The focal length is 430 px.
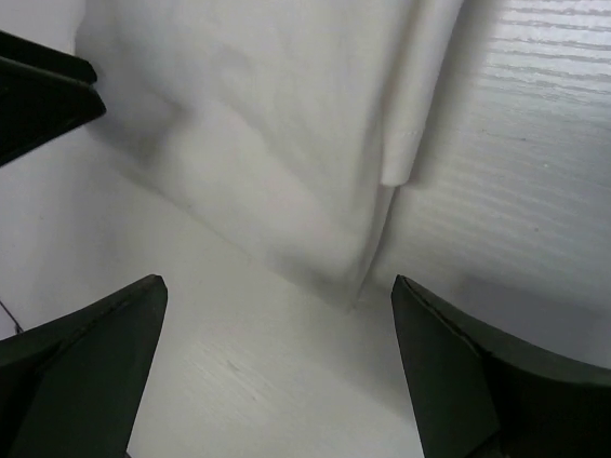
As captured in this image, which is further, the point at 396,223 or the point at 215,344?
the point at 215,344

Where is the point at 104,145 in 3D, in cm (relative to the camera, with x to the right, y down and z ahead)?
(-15.8, -6.6, 33.0)

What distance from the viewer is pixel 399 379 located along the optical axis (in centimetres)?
20.3

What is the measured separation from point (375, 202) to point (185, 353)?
0.686 ft

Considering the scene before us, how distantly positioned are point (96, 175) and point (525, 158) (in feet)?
1.05

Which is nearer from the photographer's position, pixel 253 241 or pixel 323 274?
pixel 323 274

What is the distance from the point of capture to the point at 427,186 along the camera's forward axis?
0.18 meters

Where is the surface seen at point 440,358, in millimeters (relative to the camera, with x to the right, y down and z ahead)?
(33, 31, 102)

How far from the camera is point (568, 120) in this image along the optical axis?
14.1 centimetres

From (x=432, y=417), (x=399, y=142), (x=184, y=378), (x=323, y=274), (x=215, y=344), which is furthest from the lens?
(x=184, y=378)

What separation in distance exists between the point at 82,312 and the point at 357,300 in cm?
13.4

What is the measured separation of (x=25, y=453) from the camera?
0.234 feet

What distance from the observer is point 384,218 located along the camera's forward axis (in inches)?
7.45

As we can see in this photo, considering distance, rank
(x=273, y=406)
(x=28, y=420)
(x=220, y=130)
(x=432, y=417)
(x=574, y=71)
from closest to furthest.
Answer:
(x=28, y=420) → (x=432, y=417) → (x=574, y=71) → (x=220, y=130) → (x=273, y=406)

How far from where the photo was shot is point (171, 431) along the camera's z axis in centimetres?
36.0

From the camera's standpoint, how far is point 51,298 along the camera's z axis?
1.565ft

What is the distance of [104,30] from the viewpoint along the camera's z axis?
296 millimetres

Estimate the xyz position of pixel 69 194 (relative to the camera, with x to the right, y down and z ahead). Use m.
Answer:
(-0.220, -0.032, 0.388)

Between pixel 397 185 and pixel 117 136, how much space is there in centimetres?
23.1

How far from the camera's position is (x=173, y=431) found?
358mm

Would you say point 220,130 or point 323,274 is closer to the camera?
point 323,274

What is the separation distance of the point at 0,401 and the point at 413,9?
16.4 centimetres

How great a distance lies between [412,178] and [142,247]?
229 millimetres
